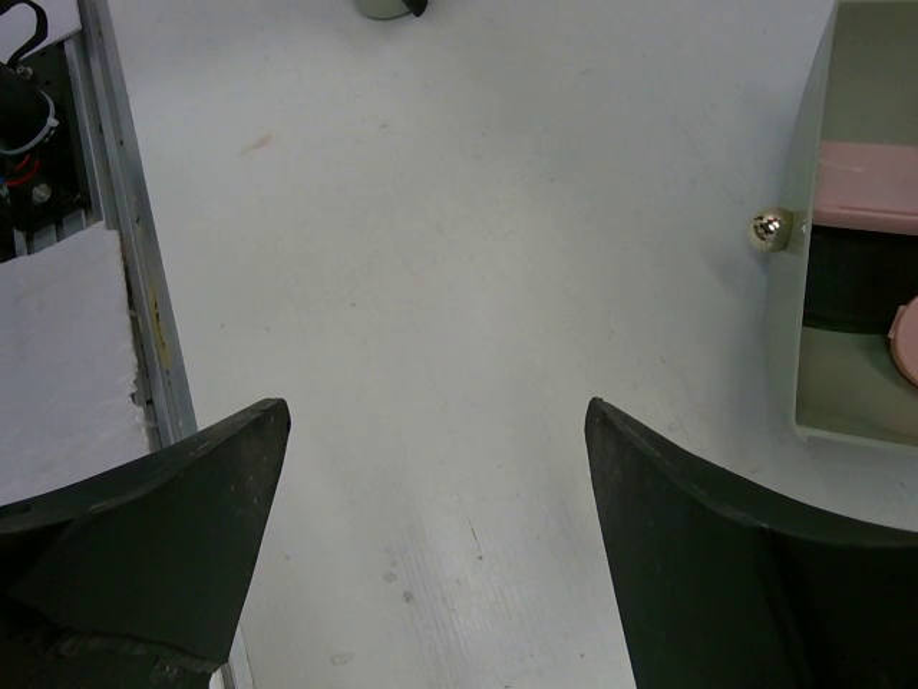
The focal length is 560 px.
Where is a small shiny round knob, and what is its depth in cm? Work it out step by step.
Pixel: (769, 228)
Opposite edges: (770, 208), (770, 251)
Size in pixels = 251 - 208 = 43 px
Actual size: about 2.1 cm
Depth = focal length * actual size / size in pixels = 560 * 2.1 / 43 = 27.3 cm
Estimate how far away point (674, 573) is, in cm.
9.2
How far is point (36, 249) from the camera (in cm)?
47.5
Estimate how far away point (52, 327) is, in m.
0.44
